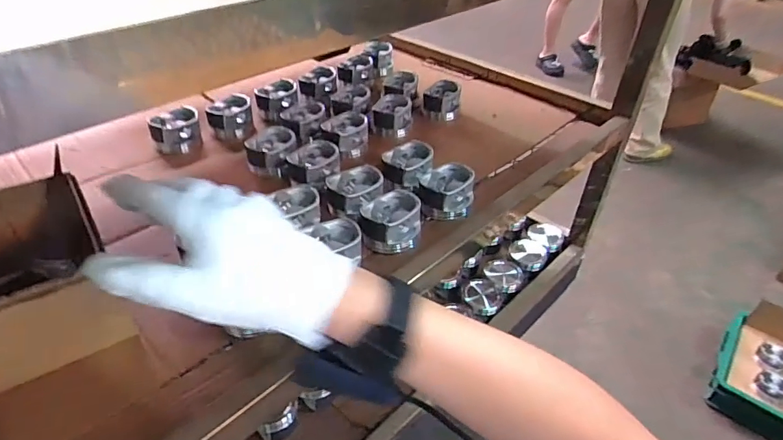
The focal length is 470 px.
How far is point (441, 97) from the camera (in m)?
0.845
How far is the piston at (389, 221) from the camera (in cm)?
59.9
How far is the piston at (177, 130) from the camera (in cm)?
77.4
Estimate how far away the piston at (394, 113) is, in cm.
82.4
